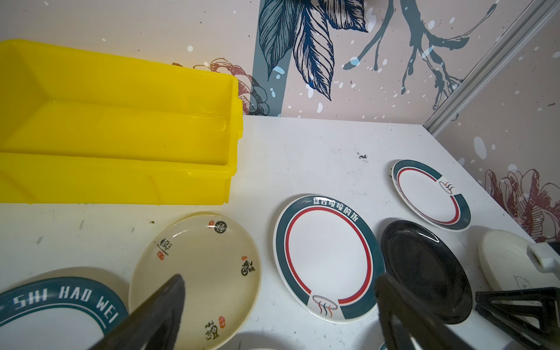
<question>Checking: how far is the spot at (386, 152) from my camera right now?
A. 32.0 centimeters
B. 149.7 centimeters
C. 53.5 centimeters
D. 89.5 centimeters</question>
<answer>C</answer>
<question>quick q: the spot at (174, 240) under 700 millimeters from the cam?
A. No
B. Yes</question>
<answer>B</answer>
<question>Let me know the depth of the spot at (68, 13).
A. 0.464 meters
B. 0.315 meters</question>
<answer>B</answer>
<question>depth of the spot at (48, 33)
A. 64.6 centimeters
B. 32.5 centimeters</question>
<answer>B</answer>
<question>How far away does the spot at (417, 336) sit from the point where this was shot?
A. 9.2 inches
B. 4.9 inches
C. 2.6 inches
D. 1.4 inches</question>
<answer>C</answer>
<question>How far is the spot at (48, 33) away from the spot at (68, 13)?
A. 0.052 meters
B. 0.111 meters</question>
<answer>A</answer>
